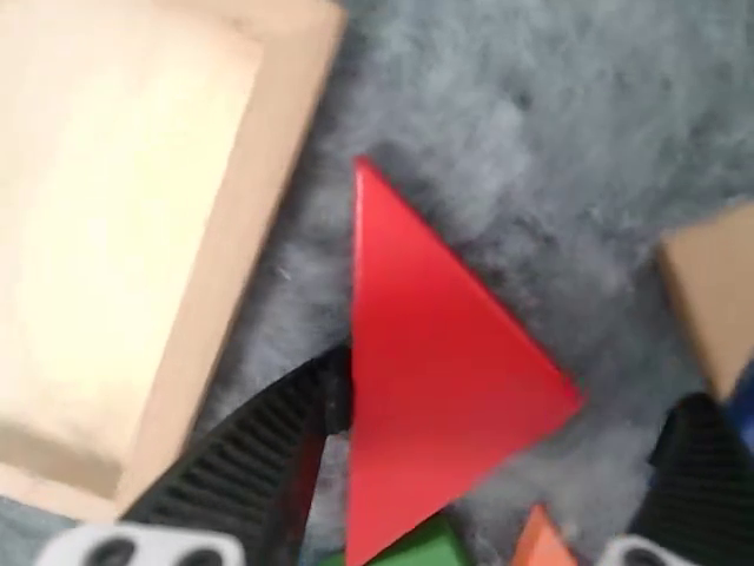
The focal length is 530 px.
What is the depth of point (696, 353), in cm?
11.1
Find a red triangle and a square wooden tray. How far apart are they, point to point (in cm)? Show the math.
Red triangle: at (456, 389), depth ≈ 11.0 cm
Square wooden tray: at (156, 117), depth ≈ 9.7 cm
Offset across the image ≈ 7.7 cm
Depth offset = 11.0 - 9.7 = 1.3 cm
Straight-line distance = sqrt(offset across the image^2 + depth offset^2) = sqrt(7.7^2 + 1.3^2) = 7.8 cm
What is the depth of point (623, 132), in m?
0.097
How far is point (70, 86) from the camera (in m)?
0.095
